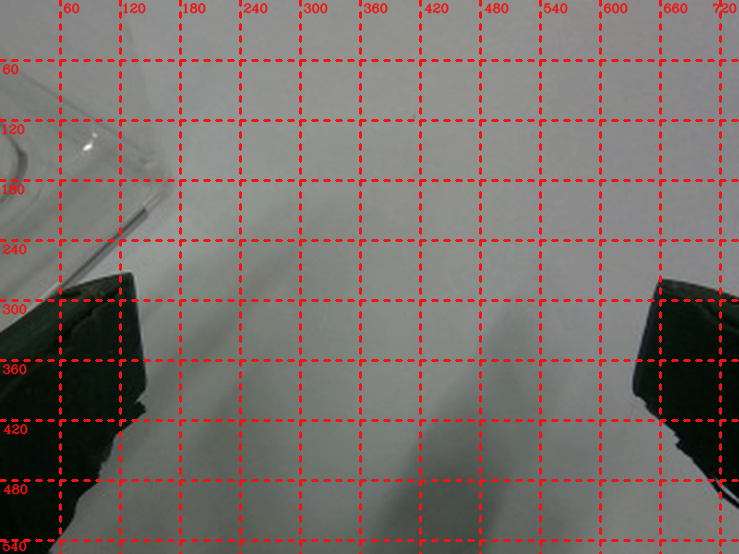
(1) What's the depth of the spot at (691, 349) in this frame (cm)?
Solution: 8.0 cm
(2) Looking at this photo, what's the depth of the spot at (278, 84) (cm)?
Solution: 16.8 cm
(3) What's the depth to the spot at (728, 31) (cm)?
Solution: 22.1 cm
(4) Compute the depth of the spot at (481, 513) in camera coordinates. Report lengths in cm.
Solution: 11.6 cm
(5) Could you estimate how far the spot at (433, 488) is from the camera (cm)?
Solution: 11.7 cm
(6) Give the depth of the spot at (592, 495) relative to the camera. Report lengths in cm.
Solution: 12.3 cm
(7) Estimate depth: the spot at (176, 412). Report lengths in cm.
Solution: 11.5 cm
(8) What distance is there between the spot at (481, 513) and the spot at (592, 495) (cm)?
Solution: 2.9 cm
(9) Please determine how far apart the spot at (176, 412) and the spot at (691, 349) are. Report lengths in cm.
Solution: 10.3 cm
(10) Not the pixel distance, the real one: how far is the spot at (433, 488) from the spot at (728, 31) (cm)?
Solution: 23.1 cm
